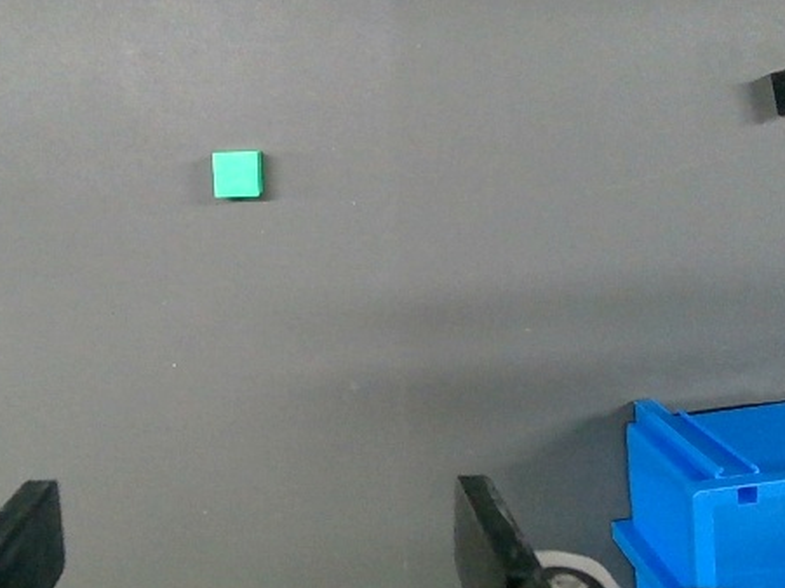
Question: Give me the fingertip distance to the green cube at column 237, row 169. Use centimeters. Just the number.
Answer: 39.3

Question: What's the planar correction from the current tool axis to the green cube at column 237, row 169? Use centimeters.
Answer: left by 4.2, then up by 10.7

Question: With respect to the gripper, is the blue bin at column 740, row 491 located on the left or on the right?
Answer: right

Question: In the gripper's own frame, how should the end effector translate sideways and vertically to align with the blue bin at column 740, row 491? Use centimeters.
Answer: right by 30.8, then down by 11.5

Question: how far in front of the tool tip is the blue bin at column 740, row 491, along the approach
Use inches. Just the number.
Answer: 11.2

